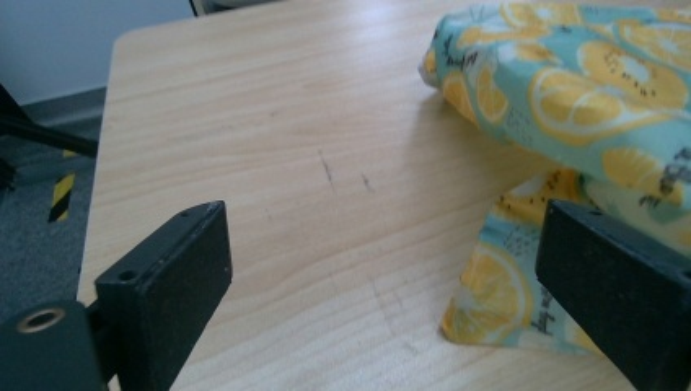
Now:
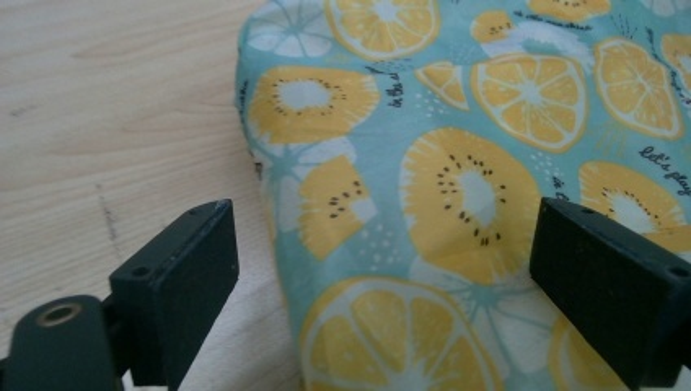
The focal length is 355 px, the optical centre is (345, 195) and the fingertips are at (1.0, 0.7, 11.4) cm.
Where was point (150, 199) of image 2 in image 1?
[353, 160]
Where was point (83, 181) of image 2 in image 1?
[311, 148]
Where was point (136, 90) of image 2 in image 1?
[343, 99]
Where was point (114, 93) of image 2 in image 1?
[330, 102]
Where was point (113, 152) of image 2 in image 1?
[329, 133]
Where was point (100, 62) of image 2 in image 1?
[320, 87]
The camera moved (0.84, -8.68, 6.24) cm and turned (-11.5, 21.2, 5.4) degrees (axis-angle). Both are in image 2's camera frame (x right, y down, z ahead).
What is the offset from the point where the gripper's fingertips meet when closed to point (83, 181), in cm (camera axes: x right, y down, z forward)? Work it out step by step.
In image 1: (311, 148)
Lens distortion: small
Without the rotation = (311, 148) rotated by (11.5, -21.2, -5.4) degrees = (151, 72)
Shift in y = 72 − 181 = -109 px
Pixels from centre = 72 − 195 = -123 px
Depth = (focal length × move down − pixels from centre × move ahead) / shift = (355 × (-8.68) − (-123) × 6.24) / (-109) = (-3081.4 − (-767.52)) / (-109) = -2313.88 / (-109) = 21.2 cm
Right of the camera ≈ -15.8 cm
Down from the camera ≈ -0.9 cm
From the fingertips = (right, down, depth) − fingertips = (-15.8, -0.9, 21.2) − (1.0, 0.7, 11.4) = (-16.8, -1.6, 9.8) cm
Is that point where the fingertips would close? no
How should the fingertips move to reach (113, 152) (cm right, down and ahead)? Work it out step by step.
In image 1: (329, 133)
Lens distortion: small
Without the rotation = (329, 133) rotated by (11.5, -21.2, -5.4) degrees = (172, 54)
Shift in y = 54 − 152 = -98 px
Pixels from centre = 54 − 195 = -141 px
Depth = (focal length × move down − pixels from centre × move ahead) / shift = (355 × (-8.68) − (-141) × 6.24) / (-98) = (-3081.4 − (-879.84)) / (-98) = -2201.56 / (-98) = 22.5 cm
Right of the camera ≈ -14.9 cm
Down from the camera ≈ -2.8 cm
From the fingertips = (right, down, depth) − fingertips = (-14.9, -2.8, 22.5) − (1.0, 0.7, 11.4) = (-15.9, -3.5, 11.1) cm
Is that point where the fingertips would close? no
